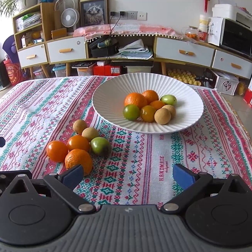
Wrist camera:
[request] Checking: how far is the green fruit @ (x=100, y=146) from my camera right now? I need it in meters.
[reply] I'd say 0.201 meters.
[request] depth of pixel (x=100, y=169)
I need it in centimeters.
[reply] The depth is 19.4 centimeters.
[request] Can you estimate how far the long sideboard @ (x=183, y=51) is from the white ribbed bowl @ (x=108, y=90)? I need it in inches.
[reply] Approximately 37.3 inches.
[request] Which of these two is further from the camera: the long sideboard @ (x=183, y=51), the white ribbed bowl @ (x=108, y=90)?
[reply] The long sideboard sits farther back.
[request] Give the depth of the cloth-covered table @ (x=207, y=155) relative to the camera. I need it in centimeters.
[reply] The depth is 19.7 centimeters.
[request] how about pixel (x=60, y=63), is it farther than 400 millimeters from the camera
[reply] Yes.
